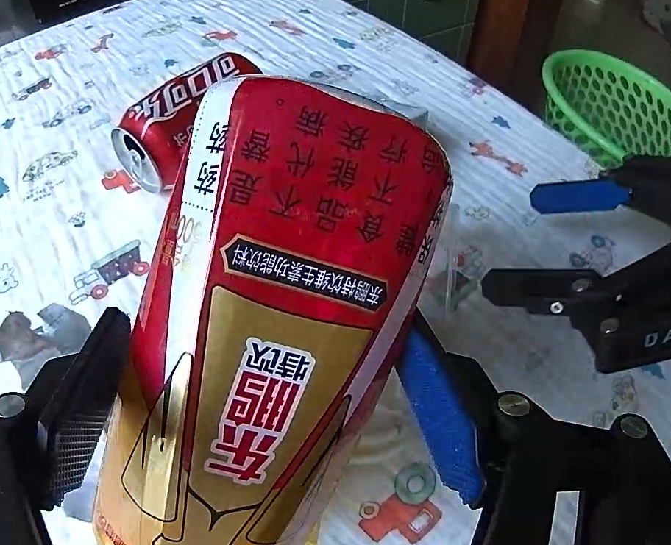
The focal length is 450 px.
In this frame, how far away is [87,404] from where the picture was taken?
8.1cm

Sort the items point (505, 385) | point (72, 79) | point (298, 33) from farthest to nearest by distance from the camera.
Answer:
point (298, 33) → point (72, 79) → point (505, 385)

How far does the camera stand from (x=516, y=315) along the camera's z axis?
267 millimetres

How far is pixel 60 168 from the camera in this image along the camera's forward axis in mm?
309

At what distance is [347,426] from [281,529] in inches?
1.29

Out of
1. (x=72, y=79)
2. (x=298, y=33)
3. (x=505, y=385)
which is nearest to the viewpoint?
(x=505, y=385)

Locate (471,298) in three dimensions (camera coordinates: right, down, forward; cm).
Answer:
(8.4, 1.8, 27.3)

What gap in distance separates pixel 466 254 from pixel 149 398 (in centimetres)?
23.8

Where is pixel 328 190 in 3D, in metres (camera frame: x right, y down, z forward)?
(-0.001, -0.016, 0.086)

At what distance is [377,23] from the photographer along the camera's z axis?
1.594 feet

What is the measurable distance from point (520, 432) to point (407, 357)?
4.0 cm

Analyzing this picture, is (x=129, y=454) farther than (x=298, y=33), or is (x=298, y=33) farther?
(x=298, y=33)

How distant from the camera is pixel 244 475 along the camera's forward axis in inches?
3.72

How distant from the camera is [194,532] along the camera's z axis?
94mm

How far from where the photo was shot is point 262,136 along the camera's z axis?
8.3 cm

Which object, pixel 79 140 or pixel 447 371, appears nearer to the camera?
pixel 447 371

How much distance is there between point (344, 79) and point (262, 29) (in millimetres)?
142

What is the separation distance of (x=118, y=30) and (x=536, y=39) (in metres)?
1.239

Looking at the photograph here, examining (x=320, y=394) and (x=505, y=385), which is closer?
(x=320, y=394)

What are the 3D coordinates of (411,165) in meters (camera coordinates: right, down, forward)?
(0.016, -0.021, 0.091)

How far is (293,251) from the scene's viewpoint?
3.39 inches

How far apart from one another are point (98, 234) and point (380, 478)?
0.232m

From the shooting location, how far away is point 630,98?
55.6cm
